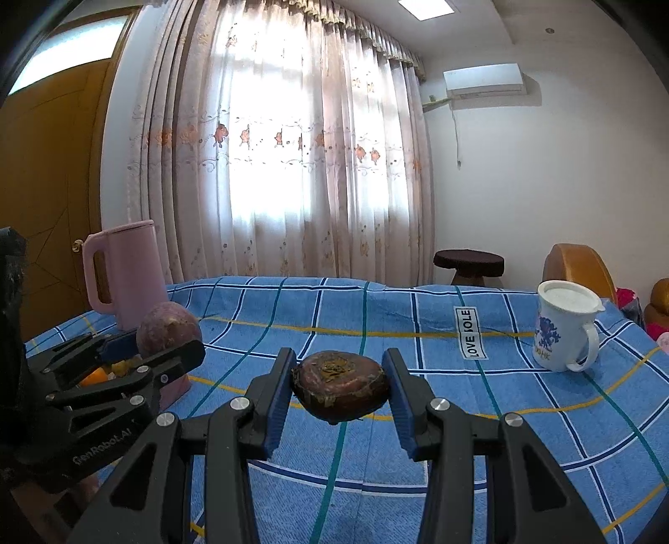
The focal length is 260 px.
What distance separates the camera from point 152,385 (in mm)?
94

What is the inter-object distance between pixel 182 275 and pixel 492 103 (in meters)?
2.78

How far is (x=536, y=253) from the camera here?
1.75 m

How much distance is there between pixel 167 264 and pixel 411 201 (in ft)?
6.20

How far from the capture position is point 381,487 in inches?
5.62

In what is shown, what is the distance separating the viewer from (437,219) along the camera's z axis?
238.0cm

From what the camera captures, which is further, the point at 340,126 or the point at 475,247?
the point at 475,247

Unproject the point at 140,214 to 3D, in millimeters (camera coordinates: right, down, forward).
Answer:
(-795, -298, 780)

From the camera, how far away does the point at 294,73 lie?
112.2 centimetres

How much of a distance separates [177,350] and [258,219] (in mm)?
1244

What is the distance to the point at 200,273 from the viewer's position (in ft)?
3.45

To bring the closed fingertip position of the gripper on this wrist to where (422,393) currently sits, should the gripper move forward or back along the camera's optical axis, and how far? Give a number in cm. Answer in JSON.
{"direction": "back", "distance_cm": 5.0}

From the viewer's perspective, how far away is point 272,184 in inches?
48.99

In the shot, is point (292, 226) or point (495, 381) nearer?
point (495, 381)

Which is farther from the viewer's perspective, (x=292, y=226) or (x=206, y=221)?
(x=292, y=226)

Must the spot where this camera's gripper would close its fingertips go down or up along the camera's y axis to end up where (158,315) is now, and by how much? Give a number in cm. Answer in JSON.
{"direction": "up", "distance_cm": 1.9}

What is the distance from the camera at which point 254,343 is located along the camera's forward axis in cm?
36.5

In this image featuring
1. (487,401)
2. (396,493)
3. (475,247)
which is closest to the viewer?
(396,493)

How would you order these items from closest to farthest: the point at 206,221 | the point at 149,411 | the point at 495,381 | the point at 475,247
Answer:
the point at 149,411 → the point at 495,381 → the point at 206,221 → the point at 475,247

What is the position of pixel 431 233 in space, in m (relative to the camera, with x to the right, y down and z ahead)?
(0.912, -0.527, 2.329)

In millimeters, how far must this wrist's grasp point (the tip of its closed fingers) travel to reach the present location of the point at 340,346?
221

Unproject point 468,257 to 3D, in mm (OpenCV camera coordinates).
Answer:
(1051, -246, 1859)

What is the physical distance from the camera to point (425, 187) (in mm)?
2163

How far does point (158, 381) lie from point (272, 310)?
329mm

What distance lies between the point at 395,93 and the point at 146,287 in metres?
2.36

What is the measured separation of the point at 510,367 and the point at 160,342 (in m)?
0.36

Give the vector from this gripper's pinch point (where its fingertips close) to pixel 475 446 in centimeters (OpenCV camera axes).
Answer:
(4.2, 1.3, -6.9)
